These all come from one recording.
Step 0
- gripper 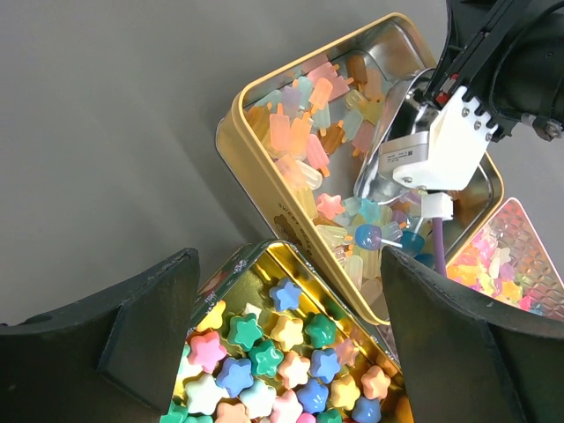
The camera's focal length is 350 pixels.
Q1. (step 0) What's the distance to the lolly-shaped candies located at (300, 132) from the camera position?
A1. 10.5 inches

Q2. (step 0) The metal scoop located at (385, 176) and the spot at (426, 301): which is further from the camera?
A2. The metal scoop located at (385, 176)

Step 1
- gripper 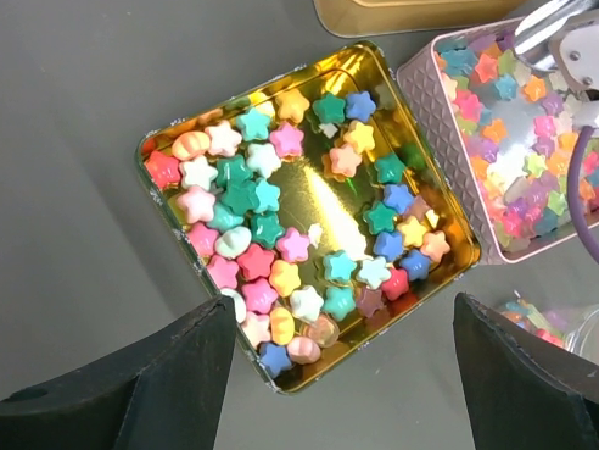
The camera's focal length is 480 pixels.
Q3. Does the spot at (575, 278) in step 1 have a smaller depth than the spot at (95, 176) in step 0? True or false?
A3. False

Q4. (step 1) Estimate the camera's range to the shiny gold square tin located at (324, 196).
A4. 13.4 inches

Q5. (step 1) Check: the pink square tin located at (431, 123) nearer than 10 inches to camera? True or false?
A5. False

